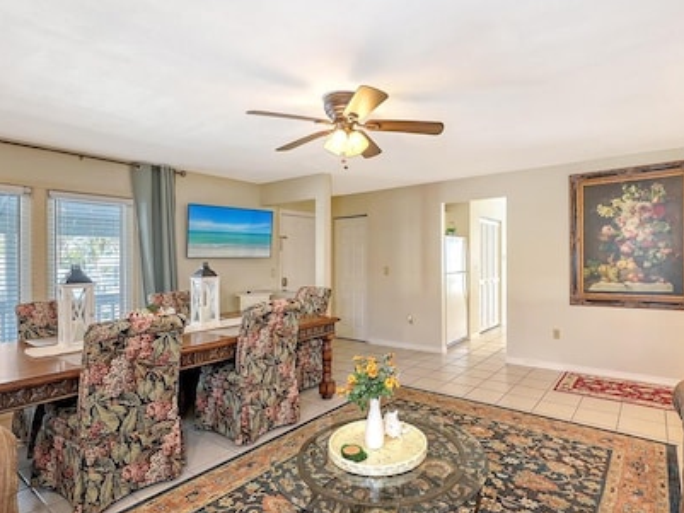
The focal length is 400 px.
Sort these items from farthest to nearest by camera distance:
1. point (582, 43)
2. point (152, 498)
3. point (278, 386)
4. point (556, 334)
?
point (556, 334) > point (278, 386) > point (152, 498) > point (582, 43)

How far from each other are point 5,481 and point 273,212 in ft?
15.2

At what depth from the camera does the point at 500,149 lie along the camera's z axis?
366 cm

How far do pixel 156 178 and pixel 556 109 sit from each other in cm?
411

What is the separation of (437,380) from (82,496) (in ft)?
9.80

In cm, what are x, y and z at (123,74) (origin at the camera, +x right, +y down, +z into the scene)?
(-119, -102, 246)

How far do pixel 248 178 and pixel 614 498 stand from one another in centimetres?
490

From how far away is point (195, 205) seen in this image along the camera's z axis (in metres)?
5.09

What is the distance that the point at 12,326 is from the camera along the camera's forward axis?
3977mm

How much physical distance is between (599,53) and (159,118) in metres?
2.93

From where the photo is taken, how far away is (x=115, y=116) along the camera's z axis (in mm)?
3182

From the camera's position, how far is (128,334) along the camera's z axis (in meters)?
2.15

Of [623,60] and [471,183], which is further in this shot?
[471,183]

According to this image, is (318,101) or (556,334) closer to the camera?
(318,101)

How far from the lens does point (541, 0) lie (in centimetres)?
154

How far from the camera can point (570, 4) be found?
1551 mm

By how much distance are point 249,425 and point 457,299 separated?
12.6 feet

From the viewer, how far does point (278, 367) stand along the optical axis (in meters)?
2.93

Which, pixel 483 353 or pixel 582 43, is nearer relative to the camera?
pixel 582 43

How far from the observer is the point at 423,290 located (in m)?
5.50

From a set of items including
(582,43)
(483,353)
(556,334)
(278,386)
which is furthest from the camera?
(483,353)

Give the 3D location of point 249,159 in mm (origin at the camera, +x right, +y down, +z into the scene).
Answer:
(-911, -1008, 4363)

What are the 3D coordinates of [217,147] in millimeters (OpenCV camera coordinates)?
(-1118, -1015, 3956)
